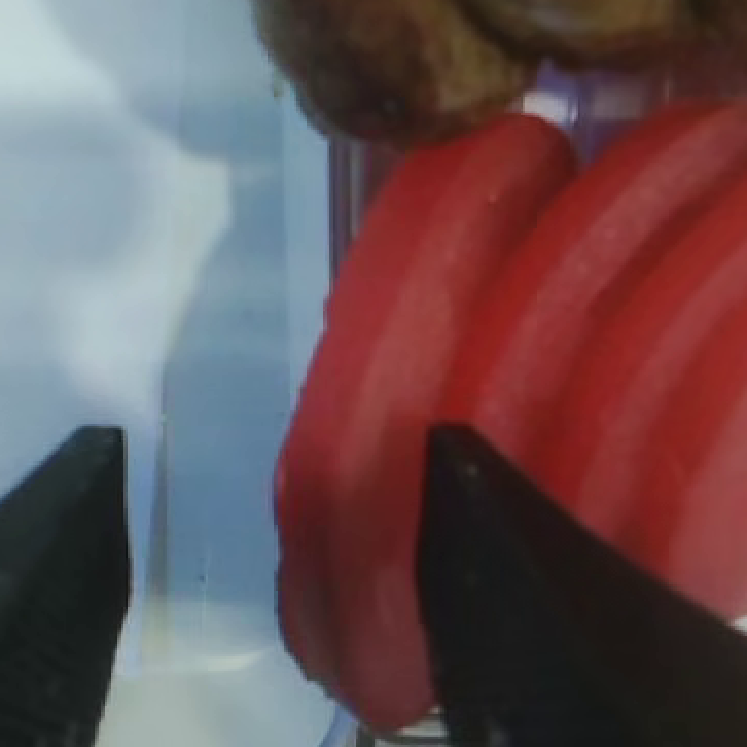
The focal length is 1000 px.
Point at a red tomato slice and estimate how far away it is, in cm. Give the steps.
Location: (459, 204)
Opposite edges: (329, 685), (474, 134)
Size in pixels = sqrt((474 - 329)^2 + (685 - 134)^2) = 570 px
Real size ≈ 6.5 cm
Depth = focal length * real size / size in pixels = 1000 * 6.5 / 570 = 11.4 cm
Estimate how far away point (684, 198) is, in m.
0.116
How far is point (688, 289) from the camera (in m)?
0.115
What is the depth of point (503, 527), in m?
0.091
